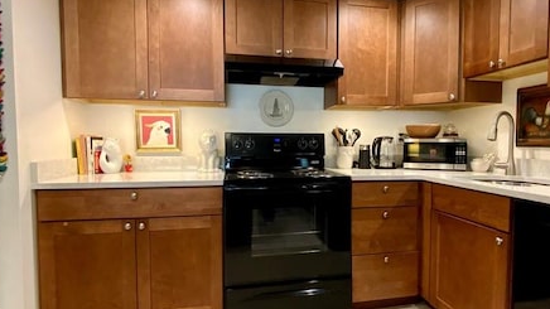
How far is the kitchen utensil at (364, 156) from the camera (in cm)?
280.5
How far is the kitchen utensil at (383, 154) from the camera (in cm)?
283.4
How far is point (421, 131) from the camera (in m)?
2.680
